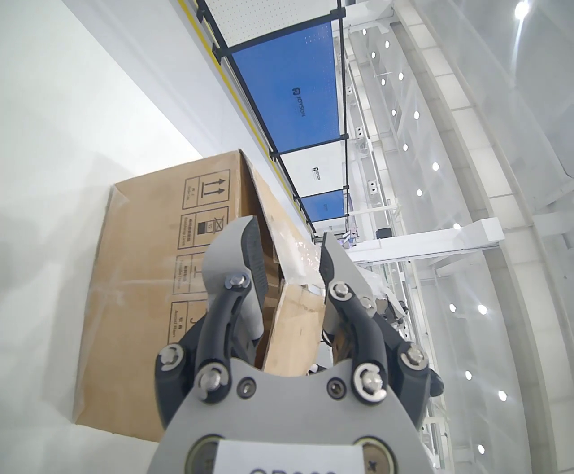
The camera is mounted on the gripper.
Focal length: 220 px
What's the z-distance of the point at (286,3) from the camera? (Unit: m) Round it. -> Approximately 1.60 m.
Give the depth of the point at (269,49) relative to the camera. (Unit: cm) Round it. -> Approximately 193 cm.
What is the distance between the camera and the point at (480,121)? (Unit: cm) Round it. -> Approximately 610 cm.
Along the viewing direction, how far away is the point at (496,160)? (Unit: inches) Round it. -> Approximately 231 in.
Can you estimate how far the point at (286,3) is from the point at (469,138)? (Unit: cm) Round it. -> Approximately 711 cm.
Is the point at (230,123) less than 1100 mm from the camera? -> No.
